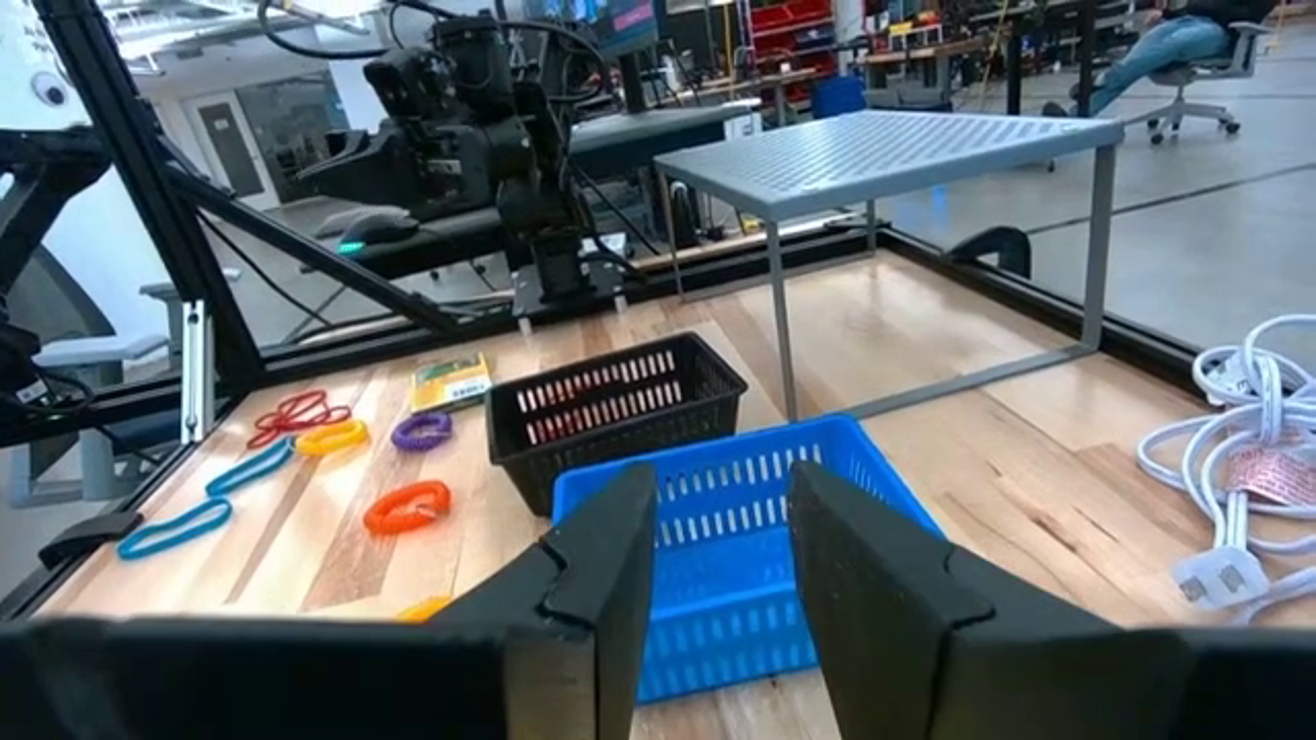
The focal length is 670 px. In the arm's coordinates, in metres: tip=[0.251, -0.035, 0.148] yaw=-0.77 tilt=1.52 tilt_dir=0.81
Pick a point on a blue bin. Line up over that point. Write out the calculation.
Blue bin: pixel (728, 630)
Spot straight below the gripper: below the image
Error right in the image ≈ -0.008 m
Error up in the image ≈ 0.097 m
Image right, in the arm's axes = (cos(yaw), sin(yaw)) = (cos(-0.77), sin(-0.77)) = (0.718, -0.696)
Image up, in the arm's axes = (-sin(yaw), cos(yaw)) = (0.696, 0.718)
Move = error right · image right + error up · image up = -0.008 · (0.718, -0.696) + 0.097 · (0.696, 0.718) = (0.062, 0.075) m
Goal = tip + move = (0.251, -0.035) + (0.062, 0.075) = (0.313, 0.040) m
Length of the move = √(0.062² + 0.075²) = 0.097 m
Lined up to begin with (within 0.02 m)? 0.097 ≥ 0.02, so no
